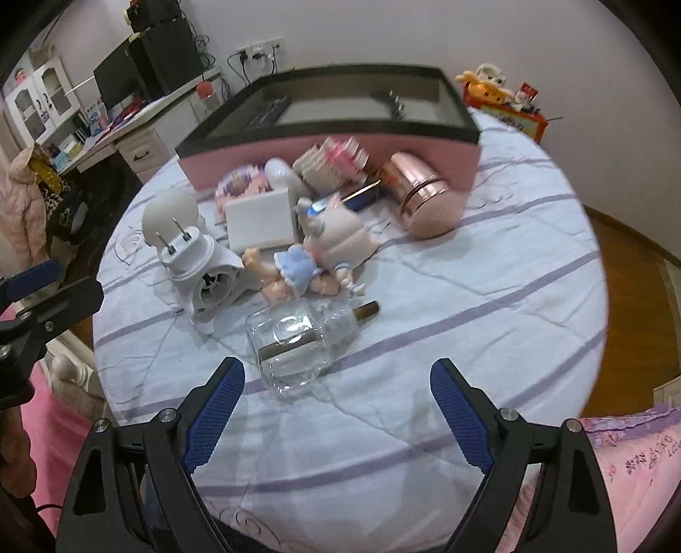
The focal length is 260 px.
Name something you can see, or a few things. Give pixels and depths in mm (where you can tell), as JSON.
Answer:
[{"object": "bed", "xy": [489, 306], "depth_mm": 141}, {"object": "dark cap", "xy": [367, 310], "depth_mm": 144}, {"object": "white plug adapter", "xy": [199, 264], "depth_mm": 135}, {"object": "pink-sided box", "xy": [248, 157], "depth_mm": 203}, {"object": "clear glass bottle", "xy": [297, 345]}, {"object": "rose-gold canister", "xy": [419, 199], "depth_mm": 148}]

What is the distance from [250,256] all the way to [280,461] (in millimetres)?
111

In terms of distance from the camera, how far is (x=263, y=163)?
20.8 cm

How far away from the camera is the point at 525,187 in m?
0.19

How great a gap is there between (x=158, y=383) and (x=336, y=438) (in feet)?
0.41

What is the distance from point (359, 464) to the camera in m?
0.11

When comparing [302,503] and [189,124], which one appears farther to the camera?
[189,124]

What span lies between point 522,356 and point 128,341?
279mm

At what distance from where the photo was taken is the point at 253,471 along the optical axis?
0.11m

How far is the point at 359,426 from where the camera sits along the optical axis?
119 mm

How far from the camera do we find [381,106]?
0.28m

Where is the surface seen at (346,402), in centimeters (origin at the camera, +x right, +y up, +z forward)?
(0.5, -5.7, 12.7)

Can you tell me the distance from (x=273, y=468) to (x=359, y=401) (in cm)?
5.9

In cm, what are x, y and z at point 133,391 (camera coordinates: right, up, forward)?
(-15.0, -7.4, 14.1)

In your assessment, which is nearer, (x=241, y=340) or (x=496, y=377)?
(x=496, y=377)

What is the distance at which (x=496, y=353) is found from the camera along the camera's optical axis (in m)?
0.13

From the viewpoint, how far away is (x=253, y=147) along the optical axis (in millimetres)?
193

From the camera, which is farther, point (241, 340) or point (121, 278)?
point (121, 278)
